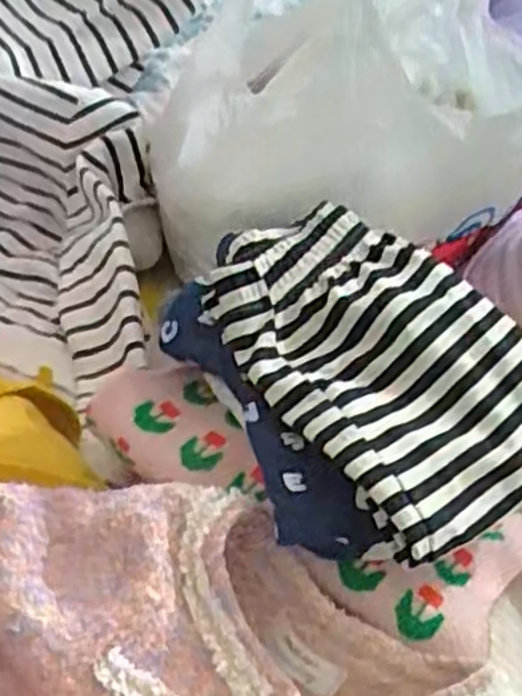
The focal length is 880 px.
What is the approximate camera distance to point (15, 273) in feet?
2.487

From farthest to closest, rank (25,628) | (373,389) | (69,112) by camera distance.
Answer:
(69,112), (373,389), (25,628)

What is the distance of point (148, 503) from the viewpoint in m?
0.466

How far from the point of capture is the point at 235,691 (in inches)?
17.31

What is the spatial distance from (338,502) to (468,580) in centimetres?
10.9

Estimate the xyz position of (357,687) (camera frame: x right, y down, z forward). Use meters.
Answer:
(0.052, 0.184, 0.475)

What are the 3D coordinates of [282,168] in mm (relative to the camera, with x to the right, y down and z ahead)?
(15, -120, 598)

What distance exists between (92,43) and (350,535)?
49.1 centimetres

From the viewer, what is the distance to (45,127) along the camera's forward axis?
74.4 centimetres

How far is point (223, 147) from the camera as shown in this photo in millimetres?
601

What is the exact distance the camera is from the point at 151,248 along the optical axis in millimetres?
739

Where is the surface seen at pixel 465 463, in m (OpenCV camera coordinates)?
(0.106, 0.060, 0.461)

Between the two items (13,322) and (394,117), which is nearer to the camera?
(394,117)

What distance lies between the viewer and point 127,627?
43.4 cm

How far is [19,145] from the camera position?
2.554 feet

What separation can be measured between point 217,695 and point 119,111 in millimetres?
455

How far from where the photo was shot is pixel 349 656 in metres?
0.469

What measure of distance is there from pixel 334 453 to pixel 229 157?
245 millimetres

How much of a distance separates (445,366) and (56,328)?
0.343 meters

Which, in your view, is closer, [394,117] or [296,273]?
[296,273]

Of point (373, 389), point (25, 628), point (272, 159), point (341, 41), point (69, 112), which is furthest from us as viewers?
point (69, 112)

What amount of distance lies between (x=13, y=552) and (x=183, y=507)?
9.1 centimetres

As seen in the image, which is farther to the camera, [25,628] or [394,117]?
[394,117]
